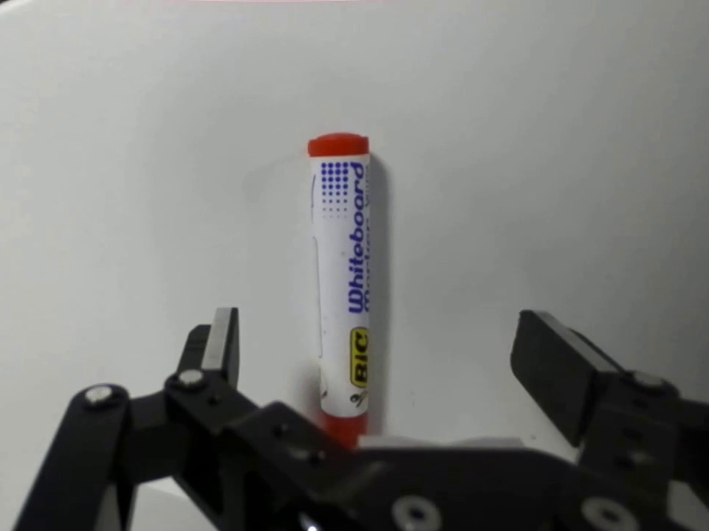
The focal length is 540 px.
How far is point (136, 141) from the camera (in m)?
0.193
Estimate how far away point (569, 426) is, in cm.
13.8
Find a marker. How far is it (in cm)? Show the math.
Position in the image: (340, 272)
Opposite edges: (317, 291), (369, 289)
Span in the image = sqrt((369 - 317)^2 + (291 - 289)^2) = 52 px
Physical span ≈ 1.7 cm
Distance from the camera = focal length * physical span / span in the image = 540 * 1.7 / 52 = 17.7 cm
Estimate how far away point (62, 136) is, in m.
0.195
